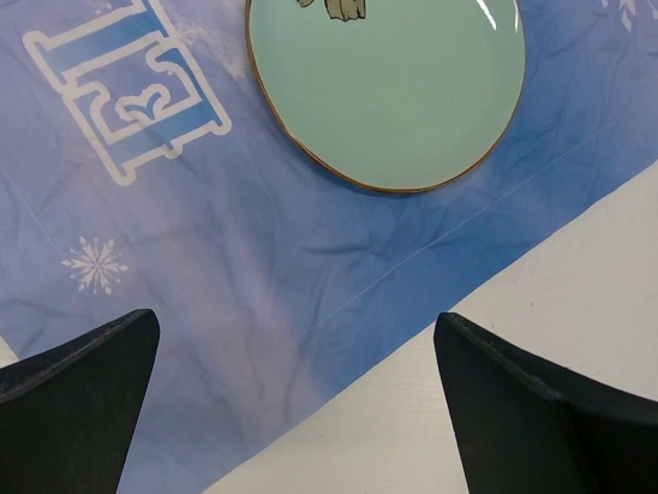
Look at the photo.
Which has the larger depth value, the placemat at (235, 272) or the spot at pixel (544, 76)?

spot at pixel (544, 76)

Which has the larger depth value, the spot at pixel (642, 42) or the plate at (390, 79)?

spot at pixel (642, 42)

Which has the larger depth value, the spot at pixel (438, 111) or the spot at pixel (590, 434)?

spot at pixel (438, 111)

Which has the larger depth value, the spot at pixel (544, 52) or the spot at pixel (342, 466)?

spot at pixel (544, 52)

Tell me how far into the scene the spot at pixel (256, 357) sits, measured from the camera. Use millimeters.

298

